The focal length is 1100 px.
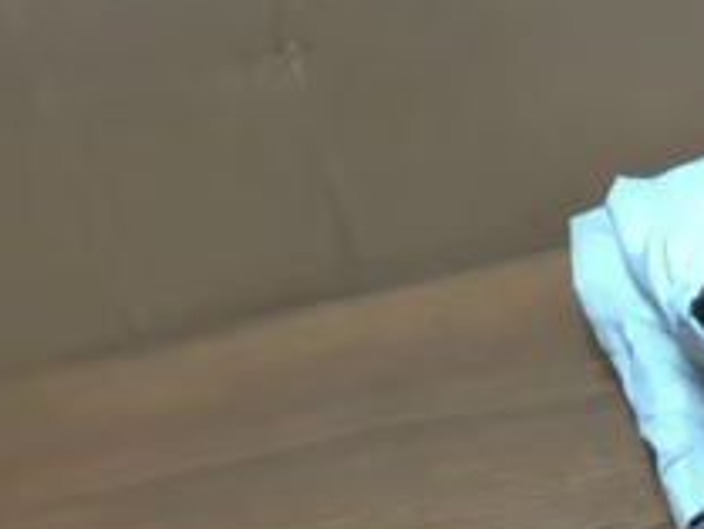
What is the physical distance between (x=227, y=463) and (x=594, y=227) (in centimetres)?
22.2

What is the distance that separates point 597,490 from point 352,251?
10.95 inches

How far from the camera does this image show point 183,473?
1.724 feet

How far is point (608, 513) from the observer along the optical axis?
405 millimetres

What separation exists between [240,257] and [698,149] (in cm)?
27.6

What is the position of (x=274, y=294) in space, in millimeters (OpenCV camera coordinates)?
(-47, 19, 677)

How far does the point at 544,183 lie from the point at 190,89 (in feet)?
0.69

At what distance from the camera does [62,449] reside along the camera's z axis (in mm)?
586

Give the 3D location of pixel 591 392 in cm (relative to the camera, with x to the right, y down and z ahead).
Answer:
(10.7, 5.8, 48.6)

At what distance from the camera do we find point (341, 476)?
0.48m

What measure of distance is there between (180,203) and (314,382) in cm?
15.2

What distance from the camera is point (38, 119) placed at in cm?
63.9

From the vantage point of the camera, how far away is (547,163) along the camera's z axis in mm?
634

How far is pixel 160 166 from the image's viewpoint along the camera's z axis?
647 mm

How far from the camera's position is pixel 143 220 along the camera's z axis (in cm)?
66.2

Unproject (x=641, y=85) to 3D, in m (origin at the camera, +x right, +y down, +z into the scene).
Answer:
(0.162, -0.099, 0.612)

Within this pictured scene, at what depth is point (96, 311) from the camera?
689 mm
